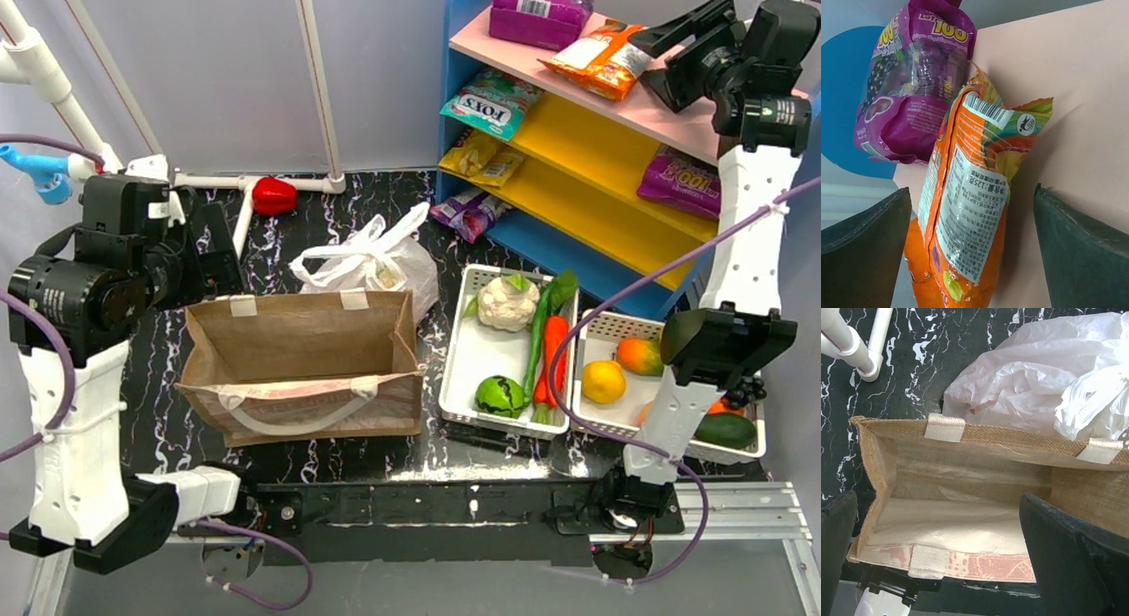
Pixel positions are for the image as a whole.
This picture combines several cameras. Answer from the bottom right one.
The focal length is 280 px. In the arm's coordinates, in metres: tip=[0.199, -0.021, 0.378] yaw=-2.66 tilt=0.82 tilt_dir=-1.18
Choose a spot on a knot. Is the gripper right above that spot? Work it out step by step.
Knot: pixel (1123, 369)
Going straight down, the gripper lands at: (920, 463)
Gap right in the image ≈ 0.199 m
Gap up in the image ≈ 0.107 m
Image right, in the arm's axes = (cos(yaw), sin(yaw)) = (cos(-2.66), sin(-2.66)) = (-0.886, -0.463)
Image up, in the arm's axes = (-sin(yaw), cos(yaw)) = (0.463, -0.886)
Move = gap right × image right + gap up × image up = 0.199 × (-0.886, -0.463) + 0.107 × (0.463, -0.886) = (-0.127, -0.187) m
Target = tip + move = (0.199, -0.021) + (-0.127, -0.187) = (0.072, -0.208) m
Distance to move = √((-0.127)² + (-0.187)²) = 0.226 m
Lined up (within 0.02 m)? 0.226 ≥ 0.02, so no
